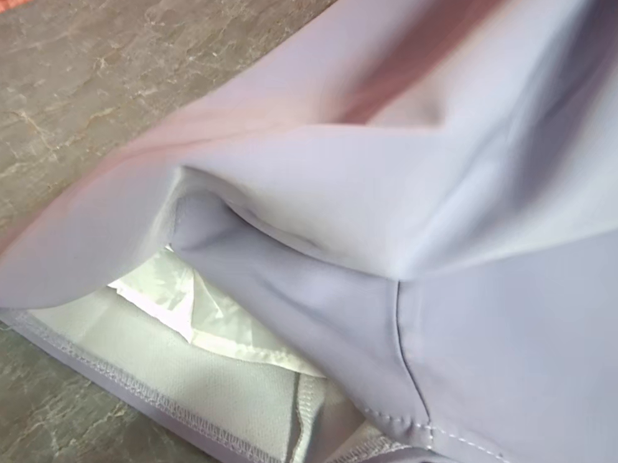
the spot at pixel (375,363) further from lens than the spot at pixel (134,72) Answer: Nope.
Okay, the spot at pixel (106,101) versus the spot at pixel (94,407): which one's closer to the camera? Answer: The spot at pixel (94,407) is nearer the lens.
From where this photo was taken, how far away is the spot at pixel (519,351)? Answer: The spot at pixel (519,351) sits about 7.3 inches away.
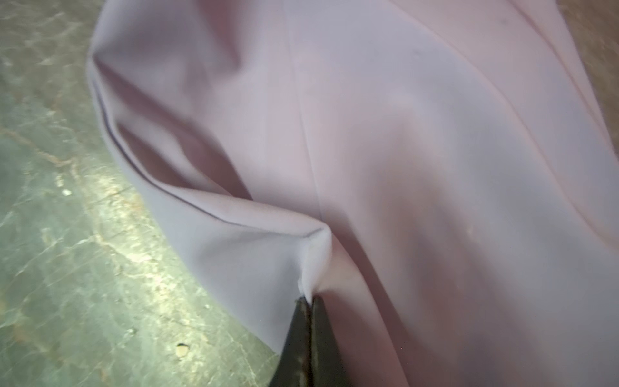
the spot at pixel (55,135) further from lens than the spot at pixel (355,375) Answer: Yep.
Okay, the spot at pixel (333,171) versus the spot at pixel (54,93): which one's closer to the camera? Answer: The spot at pixel (333,171) is nearer the lens.
From where this photo was taken, how far away is the spot at pixel (173,266)? Answer: The spot at pixel (173,266) sits about 5.2 inches away.
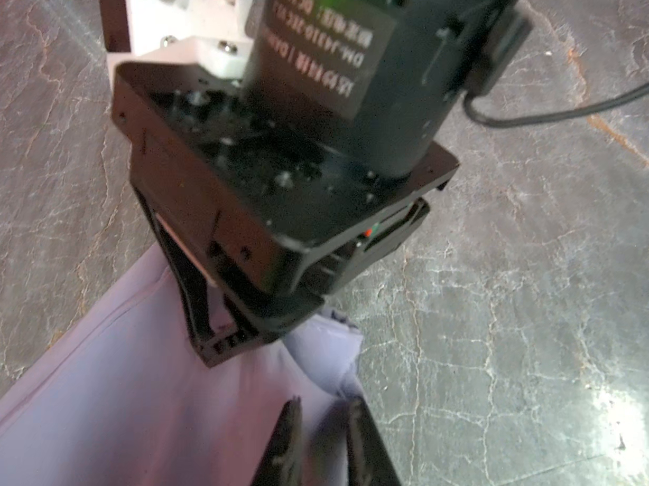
the spot at pixel (311,154) further from lens than the spot at pixel (636,317) Answer: Nope.
Okay, the spot at pixel (103,172) versus the spot at pixel (596,484): which one's closer to the camera? Answer: The spot at pixel (596,484) is nearer the lens.
From where this photo was taken, how far away is the spot at pixel (480,263)? Answer: The spot at pixel (480,263) sits about 7.3 inches away.
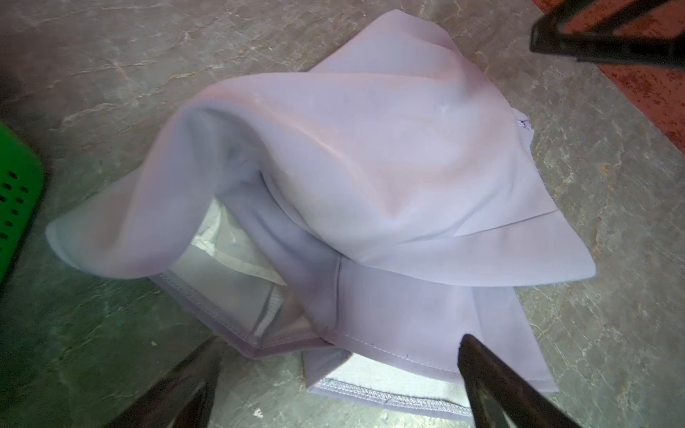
Okay, the spot at pixel (563,275) versus the spot at pixel (74,305): which one's closer to the camera? Answer: The spot at pixel (74,305) is nearer the lens.
From where this photo was taken, how far away is the spot at pixel (447,130)? Answer: The spot at pixel (447,130) sits about 7.3 inches away.
